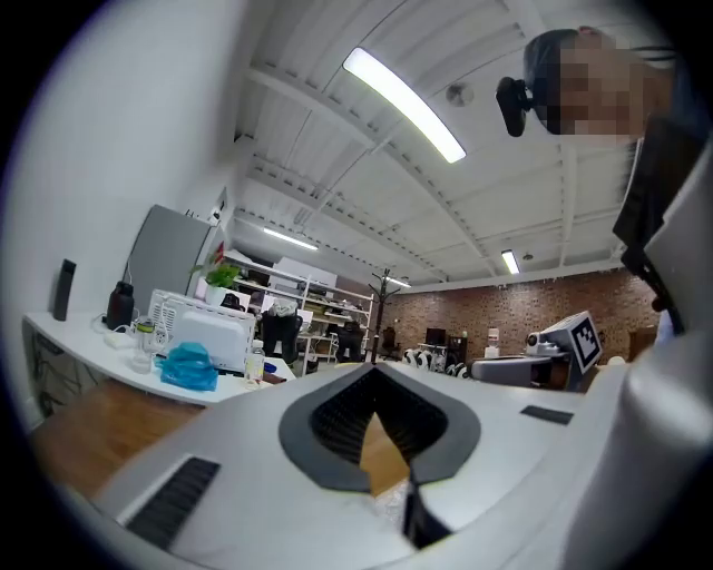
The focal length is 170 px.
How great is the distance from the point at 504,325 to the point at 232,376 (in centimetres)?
449.9

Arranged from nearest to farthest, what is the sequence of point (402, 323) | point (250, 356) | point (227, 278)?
point (250, 356)
point (227, 278)
point (402, 323)

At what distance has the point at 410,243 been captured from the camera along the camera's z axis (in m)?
3.305

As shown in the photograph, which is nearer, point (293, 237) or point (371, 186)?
point (371, 186)

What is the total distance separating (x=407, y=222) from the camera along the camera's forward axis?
269.7 cm

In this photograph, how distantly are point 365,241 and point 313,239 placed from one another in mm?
1267

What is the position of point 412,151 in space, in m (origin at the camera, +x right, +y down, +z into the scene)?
(0.500, -1.363, 1.485)

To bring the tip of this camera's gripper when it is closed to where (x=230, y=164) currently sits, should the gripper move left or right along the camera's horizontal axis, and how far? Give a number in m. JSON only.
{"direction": "left", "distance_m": 1.422}

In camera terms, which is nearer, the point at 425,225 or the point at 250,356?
the point at 250,356

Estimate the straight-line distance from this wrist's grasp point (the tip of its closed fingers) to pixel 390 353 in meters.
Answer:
4.925

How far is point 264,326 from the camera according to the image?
1820 millimetres

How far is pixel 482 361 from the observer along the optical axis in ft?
0.568

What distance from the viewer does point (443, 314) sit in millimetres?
4152

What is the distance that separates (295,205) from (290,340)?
216.4 cm

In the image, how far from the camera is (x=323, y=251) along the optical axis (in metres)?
4.028

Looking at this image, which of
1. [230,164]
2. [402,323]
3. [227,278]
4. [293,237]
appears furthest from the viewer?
[402,323]

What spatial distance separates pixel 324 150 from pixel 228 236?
2671mm

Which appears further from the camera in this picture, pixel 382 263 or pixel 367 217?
pixel 382 263

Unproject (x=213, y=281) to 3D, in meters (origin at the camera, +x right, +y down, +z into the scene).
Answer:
(-0.675, 0.003, 0.596)

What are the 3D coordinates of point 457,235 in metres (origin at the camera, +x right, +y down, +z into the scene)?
(1.636, -0.805, 2.722)

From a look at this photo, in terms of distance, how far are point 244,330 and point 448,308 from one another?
4.466 metres

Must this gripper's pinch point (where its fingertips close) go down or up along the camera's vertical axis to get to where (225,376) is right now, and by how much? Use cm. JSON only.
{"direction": "down", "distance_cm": 31.3}

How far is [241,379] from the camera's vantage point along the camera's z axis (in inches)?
20.07

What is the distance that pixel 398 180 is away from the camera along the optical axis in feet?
6.283

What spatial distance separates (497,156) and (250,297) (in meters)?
3.920

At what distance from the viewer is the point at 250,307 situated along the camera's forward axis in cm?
259.2

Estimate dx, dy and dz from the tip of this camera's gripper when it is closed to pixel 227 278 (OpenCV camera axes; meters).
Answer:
(-0.636, -0.061, 0.532)
